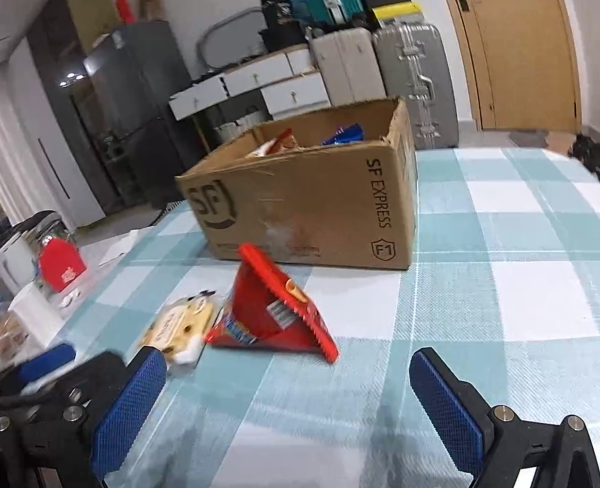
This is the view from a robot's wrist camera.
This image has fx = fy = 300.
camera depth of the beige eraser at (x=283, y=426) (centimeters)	No beige eraser in view.
cardboard box (x, y)	(x=313, y=204)
depth to the red snack bag at (x=274, y=315) (centimeters)	18.5
